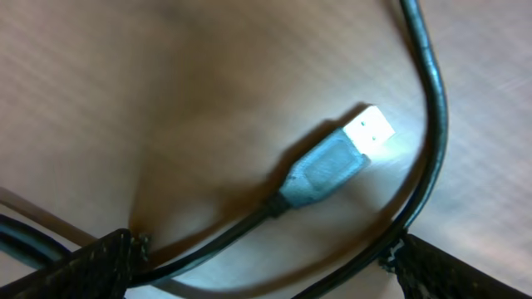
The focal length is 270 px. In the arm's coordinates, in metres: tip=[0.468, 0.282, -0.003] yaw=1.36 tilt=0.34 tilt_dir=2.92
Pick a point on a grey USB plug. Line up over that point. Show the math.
Grey USB plug: at (333, 166)
Where the gripper would land: (264, 241)
Gap right in the image ≈ 0.024 m
Gap up in the image ≈ 0.029 m
Image right, in the arm's axes = (cos(yaw), sin(yaw)) = (cos(1.36), sin(1.36)) = (0.209, 0.978)
Image up, in the arm's axes = (-sin(yaw), cos(yaw)) = (-0.978, 0.209)
Move = gap right * image right + gap up * image up = 0.024 * (0.209, 0.978) + 0.029 * (-0.978, 0.209) = (-0.023, 0.030) m
Goal = tip + move = (0.468, 0.282) + (-0.023, 0.030) = (0.445, 0.312) m
Distance to move = sqrt((-0.023)^2 + 0.030^2) = 0.038 m
Lined up before moving (within 0.02 m)? 0.038 >= 0.02, so no
